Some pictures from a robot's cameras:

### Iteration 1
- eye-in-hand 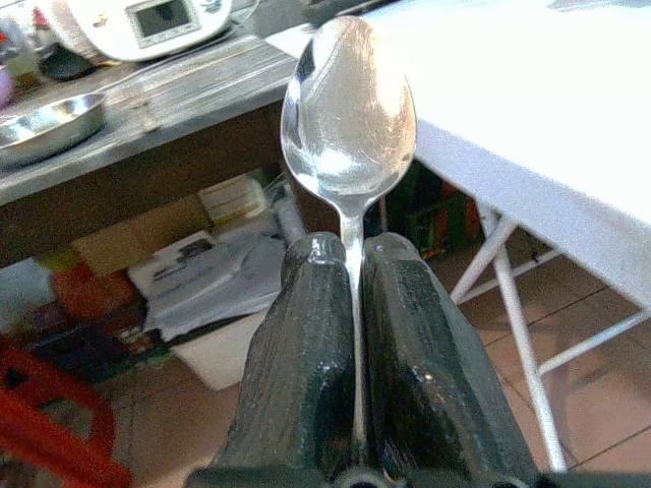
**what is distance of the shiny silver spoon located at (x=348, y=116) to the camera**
Estimated at 4.5 inches.

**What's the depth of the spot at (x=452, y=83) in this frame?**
Depth: 12.7 inches.


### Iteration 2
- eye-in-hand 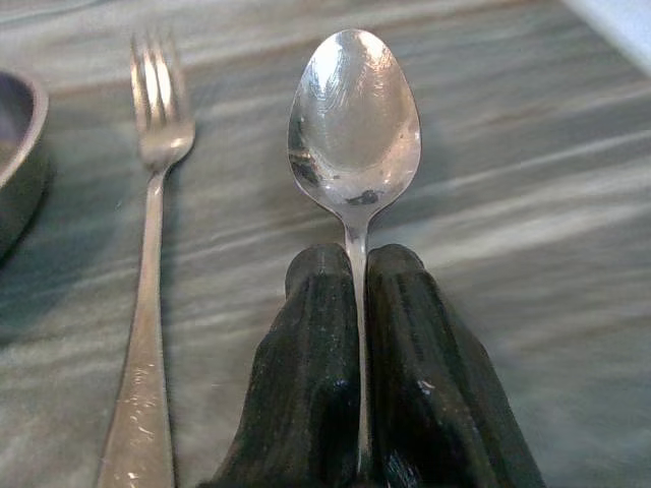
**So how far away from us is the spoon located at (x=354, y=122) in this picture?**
Estimated at 4.9 inches.

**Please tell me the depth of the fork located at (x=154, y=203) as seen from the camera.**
Close to 5.5 inches.

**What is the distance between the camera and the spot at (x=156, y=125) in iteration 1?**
I'd say 17.5 inches.

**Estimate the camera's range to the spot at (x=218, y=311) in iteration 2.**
Its depth is about 4.3 inches.

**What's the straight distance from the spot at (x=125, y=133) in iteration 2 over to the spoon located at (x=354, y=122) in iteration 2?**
Roughly 3.9 inches.

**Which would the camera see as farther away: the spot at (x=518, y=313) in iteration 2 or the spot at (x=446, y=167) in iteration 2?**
I think the spot at (x=446, y=167) in iteration 2.

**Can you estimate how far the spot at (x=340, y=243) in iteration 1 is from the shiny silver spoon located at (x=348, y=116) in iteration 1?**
That's roughly 1.6 inches.

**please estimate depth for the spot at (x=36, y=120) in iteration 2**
Roughly 5.7 inches from the viewpoint.

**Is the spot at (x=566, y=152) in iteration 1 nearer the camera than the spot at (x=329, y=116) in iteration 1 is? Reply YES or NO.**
NO

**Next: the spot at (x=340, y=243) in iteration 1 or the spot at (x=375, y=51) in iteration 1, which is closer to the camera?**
the spot at (x=340, y=243) in iteration 1

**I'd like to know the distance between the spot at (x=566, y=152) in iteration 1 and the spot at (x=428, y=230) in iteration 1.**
Around 34.7 inches.

